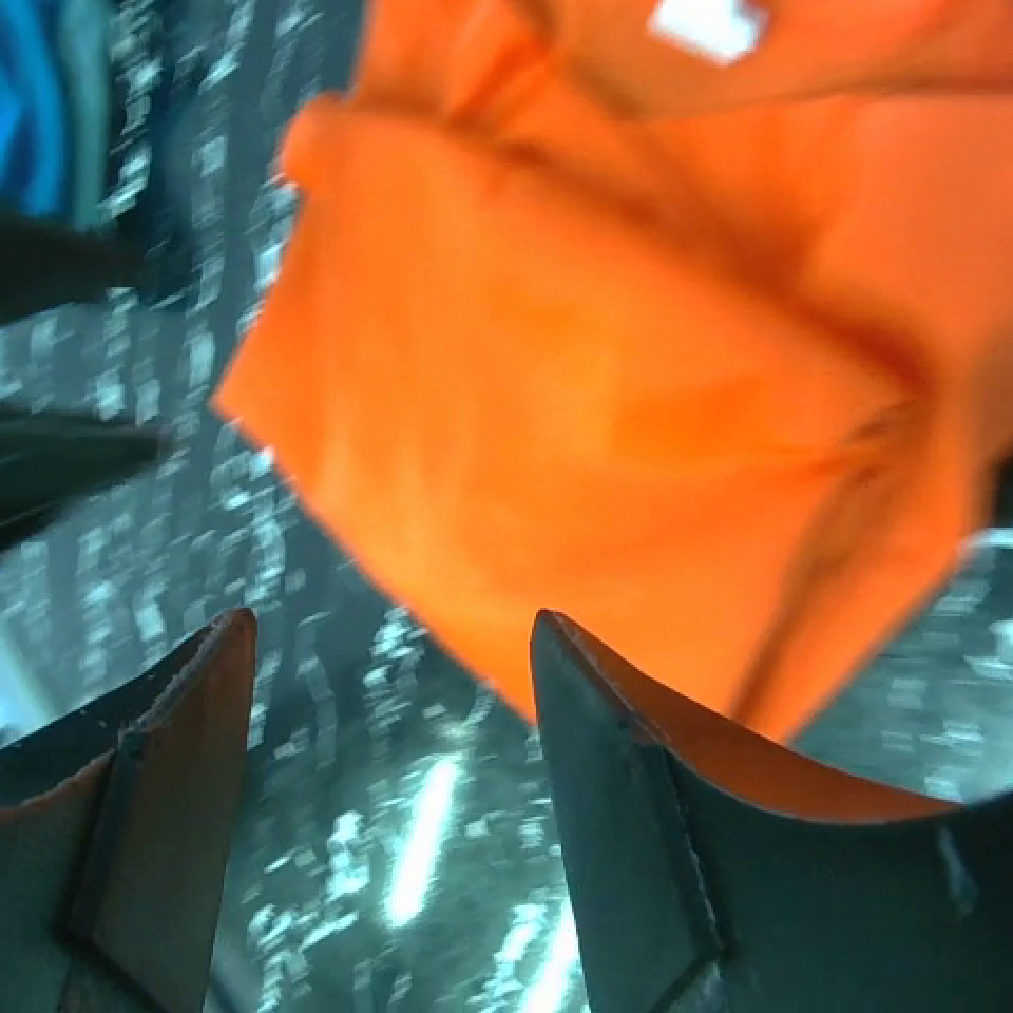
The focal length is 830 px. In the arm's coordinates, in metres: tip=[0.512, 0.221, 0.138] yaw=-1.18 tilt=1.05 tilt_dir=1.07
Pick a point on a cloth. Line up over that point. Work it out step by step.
Cloth: at (653, 342)
Going straight down, the gripper lands at: (665, 558)
Error right in the image ≈ -0.003 m
Error up in the image ≈ 0.054 m
Image right, in the arm's axes = (cos(yaw), sin(yaw)) = (cos(-1.18), sin(-1.18)) = (0.381, -0.925)
Image up, in the arm's axes = (-sin(yaw), cos(yaw)) = (0.925, 0.381)
Move = error right * image right + error up * image up = -0.003 * (0.381, -0.925) + 0.054 * (0.925, 0.381) = (0.049, 0.023) m
Target = tip + move = (0.512, 0.221) + (0.049, 0.023) = (0.561, 0.244) m
Distance to move = sqrt(0.049^2 + 0.023^2) = 0.054 m
Lined up before the move (within 0.02 m)? 0.054 >= 0.02, so no
